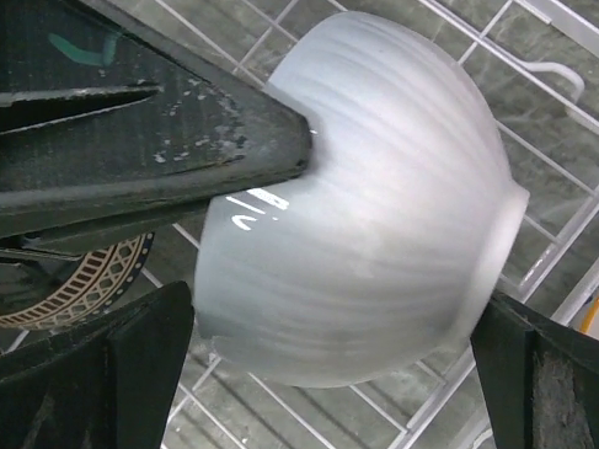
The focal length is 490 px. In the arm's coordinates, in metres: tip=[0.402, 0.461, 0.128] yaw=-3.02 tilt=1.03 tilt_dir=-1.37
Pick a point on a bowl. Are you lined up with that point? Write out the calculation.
Bowl: at (363, 251)
Spot straight below the gripper: (337, 289)
Gap right in the picture ≈ 0.012 m
Gap up in the picture ≈ 0.008 m
Picture right, in the arm's axes = (cos(yaw), sin(yaw)) = (cos(-3.02), sin(-3.02)) = (-0.993, -0.121)
Picture up, in the arm's axes = (-sin(yaw), cos(yaw)) = (0.121, -0.993)
Move = gap right * picture right + gap up * picture up = 0.012 * (-0.993, -0.121) + 0.008 * (0.121, -0.993) = (-0.011, -0.009) m
New position = tip + move = (0.402, 0.461) + (-0.011, -0.009) = (0.391, 0.452) m
Length of the move = sqrt((-0.011)^2 + (-0.009)^2) = 0.014 m
Lined up (within 0.02 m)? 0.014 < 0.02, so yes
